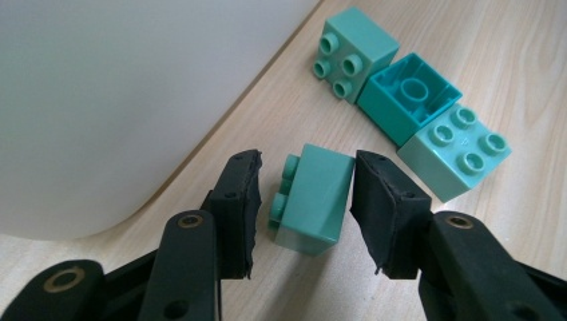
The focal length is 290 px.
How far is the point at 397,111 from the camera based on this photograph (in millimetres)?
128

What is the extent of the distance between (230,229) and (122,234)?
66 mm

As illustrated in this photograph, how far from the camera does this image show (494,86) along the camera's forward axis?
0.169 m

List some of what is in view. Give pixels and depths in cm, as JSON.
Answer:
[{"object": "teal brick", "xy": [314, 201], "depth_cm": 9.5}]

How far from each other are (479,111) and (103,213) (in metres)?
0.185

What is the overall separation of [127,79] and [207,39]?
3.0 centimetres

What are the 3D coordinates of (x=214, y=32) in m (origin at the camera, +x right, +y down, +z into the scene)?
(-0.021, -0.040, 0.090)

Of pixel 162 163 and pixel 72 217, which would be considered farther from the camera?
pixel 162 163

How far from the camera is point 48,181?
0.222 feet

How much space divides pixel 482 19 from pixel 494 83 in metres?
0.057

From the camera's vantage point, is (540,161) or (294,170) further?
(540,161)

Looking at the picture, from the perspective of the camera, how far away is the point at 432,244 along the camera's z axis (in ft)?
0.212

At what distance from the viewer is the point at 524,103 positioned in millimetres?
165

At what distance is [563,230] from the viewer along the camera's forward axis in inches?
5.22

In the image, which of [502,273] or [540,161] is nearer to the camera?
[502,273]

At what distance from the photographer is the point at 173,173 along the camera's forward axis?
128 mm

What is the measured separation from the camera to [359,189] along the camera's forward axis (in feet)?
0.300

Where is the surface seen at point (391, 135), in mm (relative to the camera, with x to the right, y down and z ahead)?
(52, -12, 139)
